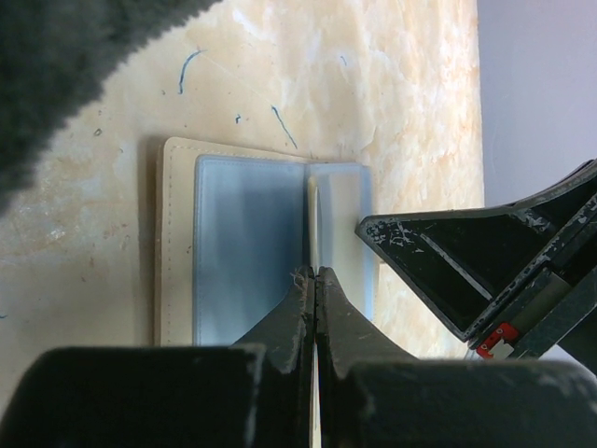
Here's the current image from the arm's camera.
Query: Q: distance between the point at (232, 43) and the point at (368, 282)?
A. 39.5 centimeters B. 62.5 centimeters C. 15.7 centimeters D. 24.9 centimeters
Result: C
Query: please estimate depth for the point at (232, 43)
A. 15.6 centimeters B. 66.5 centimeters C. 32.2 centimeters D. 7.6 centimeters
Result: A
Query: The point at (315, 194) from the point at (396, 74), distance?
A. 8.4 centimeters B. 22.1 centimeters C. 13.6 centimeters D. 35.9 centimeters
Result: C
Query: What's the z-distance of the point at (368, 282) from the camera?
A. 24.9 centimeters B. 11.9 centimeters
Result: A
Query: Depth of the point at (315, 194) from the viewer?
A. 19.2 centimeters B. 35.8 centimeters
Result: A
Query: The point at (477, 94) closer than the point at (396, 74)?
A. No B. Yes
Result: A
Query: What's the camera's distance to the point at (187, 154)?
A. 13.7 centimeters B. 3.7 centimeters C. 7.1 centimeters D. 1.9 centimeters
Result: A
